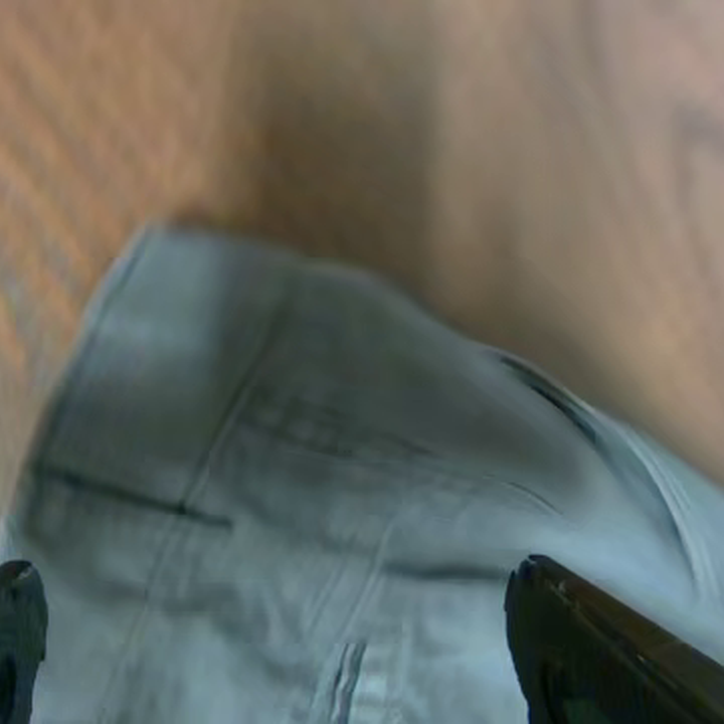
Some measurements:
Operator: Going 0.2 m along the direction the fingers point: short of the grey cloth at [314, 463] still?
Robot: No
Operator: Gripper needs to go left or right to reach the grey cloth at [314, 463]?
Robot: The answer is right.
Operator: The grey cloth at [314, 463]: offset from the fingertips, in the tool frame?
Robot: Go 0.012 m right, 0.043 m down and 0.095 m forward.
